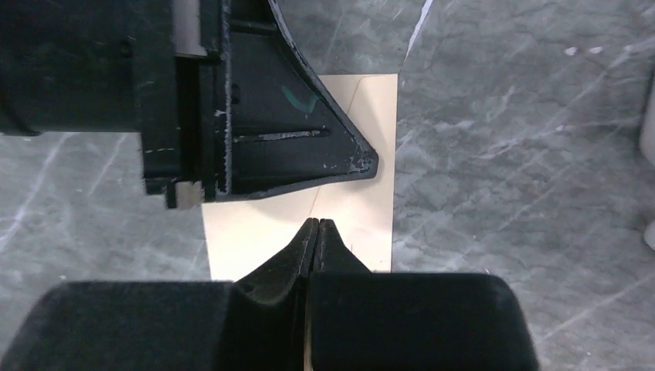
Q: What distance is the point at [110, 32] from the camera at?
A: 92 mm.
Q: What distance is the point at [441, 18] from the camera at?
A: 156 mm.
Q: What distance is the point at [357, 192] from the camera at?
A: 184 mm.
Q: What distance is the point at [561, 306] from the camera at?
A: 191 mm.
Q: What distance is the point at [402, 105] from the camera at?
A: 169 mm.
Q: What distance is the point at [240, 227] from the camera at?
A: 198 mm.
